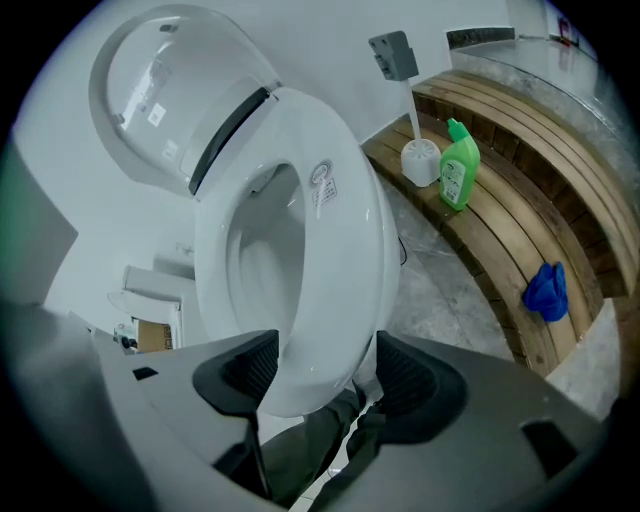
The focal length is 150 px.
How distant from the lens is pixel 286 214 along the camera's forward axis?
411 millimetres

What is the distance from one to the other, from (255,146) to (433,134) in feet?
1.975

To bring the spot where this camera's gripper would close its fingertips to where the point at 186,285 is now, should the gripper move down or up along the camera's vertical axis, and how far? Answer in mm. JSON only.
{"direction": "down", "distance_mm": 109}

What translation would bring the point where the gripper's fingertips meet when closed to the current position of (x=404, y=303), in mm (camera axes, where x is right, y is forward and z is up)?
(264, 324, -92)

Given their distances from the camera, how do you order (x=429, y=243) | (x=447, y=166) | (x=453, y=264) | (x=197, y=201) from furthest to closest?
(x=429, y=243) → (x=453, y=264) → (x=197, y=201) → (x=447, y=166)

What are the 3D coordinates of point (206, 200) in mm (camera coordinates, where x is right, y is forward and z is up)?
(-282, 302, 138)

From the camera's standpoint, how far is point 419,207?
1.434 feet

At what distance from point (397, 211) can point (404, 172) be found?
154 mm

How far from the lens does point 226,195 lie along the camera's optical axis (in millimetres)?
280

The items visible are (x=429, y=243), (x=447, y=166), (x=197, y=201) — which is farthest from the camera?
(x=429, y=243)

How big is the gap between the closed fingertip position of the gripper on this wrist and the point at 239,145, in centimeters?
34.8

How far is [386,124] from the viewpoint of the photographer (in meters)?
0.513

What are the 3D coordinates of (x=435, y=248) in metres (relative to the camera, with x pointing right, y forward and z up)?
(0.360, 0.416, 0.028)

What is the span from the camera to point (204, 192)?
299mm

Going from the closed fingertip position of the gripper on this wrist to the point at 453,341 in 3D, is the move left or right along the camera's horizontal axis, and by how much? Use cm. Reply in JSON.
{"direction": "right", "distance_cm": 38.0}

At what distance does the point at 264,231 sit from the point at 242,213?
99 millimetres

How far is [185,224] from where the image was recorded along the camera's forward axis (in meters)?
0.561

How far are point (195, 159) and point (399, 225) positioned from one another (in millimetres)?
663

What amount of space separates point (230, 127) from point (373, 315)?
39.5 centimetres

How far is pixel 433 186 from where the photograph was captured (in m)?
0.367

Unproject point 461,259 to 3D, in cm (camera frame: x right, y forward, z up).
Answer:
(40.9, 35.3, -0.7)

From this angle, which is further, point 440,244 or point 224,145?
point 440,244

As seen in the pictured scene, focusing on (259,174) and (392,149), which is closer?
(259,174)

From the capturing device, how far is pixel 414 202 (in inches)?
17.79

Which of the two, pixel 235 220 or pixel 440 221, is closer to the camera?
pixel 235 220

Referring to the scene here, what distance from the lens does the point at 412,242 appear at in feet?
1.531

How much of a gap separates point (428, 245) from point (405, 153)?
0.956 ft
